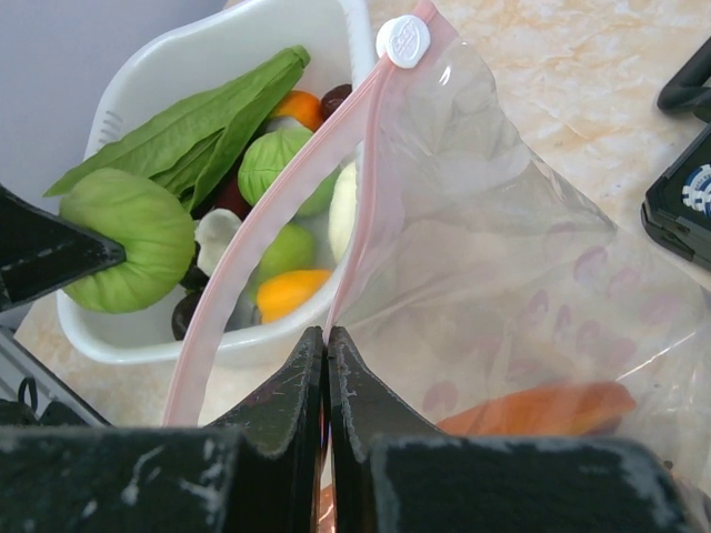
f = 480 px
Judge whether the surface at (548, 90) lies more than 72 cm away from the camera. no
Distance of the surface at (508, 63) relative to the surface at (276, 80)? Use a full sentence. A straight line from the surface at (276, 80) to the surface at (508, 63) would be 23.8 cm long.
How far does the surface at (13, 436) lie from the point of view of this shot? Use a full sentence. The z-distance from the camera to the surface at (13, 436) is 3.2 cm.
How long would a straight line from the surface at (13, 436) to the surface at (202, 211) be? Use a full sentence. The surface at (13, 436) and the surface at (202, 211) are 47.2 cm apart.
Given the surface at (620, 153) and the surface at (508, 63), return the one farther from the camera. Use a full sentence. Of the pair the surface at (620, 153) and the surface at (508, 63), the one farther out is the surface at (508, 63).
